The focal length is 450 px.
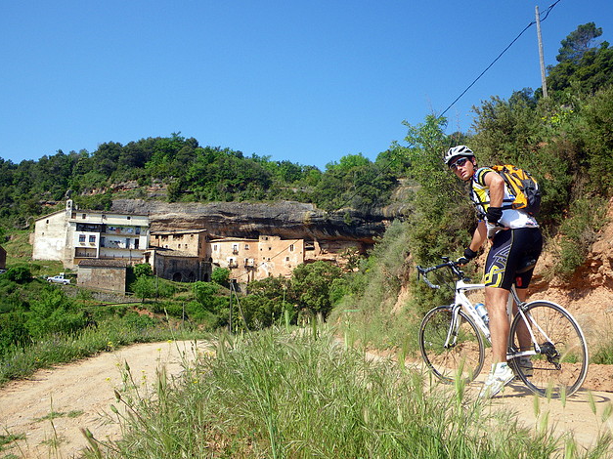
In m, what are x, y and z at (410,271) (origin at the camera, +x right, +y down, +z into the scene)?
(2.27, 0.93, 9.91)

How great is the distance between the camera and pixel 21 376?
575 cm

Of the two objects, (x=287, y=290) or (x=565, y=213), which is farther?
(x=287, y=290)

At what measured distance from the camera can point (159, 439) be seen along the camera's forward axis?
225 cm

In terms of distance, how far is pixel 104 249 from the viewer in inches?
2273

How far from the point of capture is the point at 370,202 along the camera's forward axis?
52.1 m

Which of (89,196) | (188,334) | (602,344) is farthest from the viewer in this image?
(89,196)

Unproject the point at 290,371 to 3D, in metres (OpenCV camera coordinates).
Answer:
(-0.09, 0.78, 2.50)

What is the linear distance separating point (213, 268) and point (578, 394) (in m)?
55.3

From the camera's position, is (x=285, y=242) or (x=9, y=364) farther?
(x=285, y=242)

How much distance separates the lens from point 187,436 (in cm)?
225

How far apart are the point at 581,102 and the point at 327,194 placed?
168 feet

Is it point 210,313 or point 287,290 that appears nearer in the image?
point 287,290

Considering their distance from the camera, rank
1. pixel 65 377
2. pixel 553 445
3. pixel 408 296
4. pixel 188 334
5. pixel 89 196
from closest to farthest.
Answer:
pixel 553 445 < pixel 188 334 < pixel 65 377 < pixel 408 296 < pixel 89 196

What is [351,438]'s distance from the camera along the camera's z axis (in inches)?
78.0

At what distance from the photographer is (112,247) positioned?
191ft

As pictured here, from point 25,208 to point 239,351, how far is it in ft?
284

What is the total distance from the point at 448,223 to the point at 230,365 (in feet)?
18.9

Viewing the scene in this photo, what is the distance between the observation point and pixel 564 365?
373 cm

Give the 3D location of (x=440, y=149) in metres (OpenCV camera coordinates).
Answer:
(2.97, -1.77, 10.04)

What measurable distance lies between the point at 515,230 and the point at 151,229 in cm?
6355

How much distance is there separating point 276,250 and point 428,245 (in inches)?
1893

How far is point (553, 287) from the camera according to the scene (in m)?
5.86
